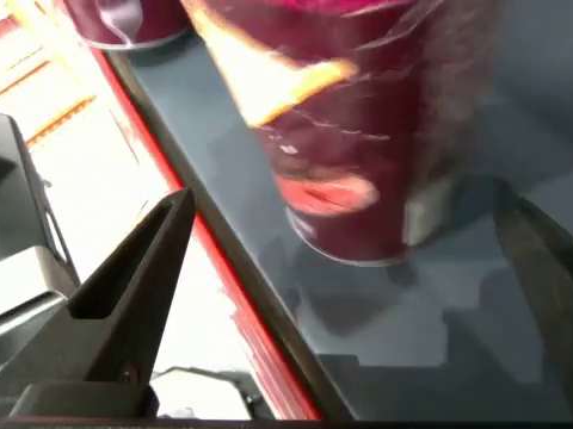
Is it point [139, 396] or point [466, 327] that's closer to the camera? Point [139, 396].
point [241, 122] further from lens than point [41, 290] No.
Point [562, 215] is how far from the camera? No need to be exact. 6 inches.
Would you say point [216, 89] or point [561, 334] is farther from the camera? Point [216, 89].
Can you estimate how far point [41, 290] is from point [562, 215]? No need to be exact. 15 inches.
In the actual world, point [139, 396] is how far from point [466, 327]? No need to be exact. 5 inches.
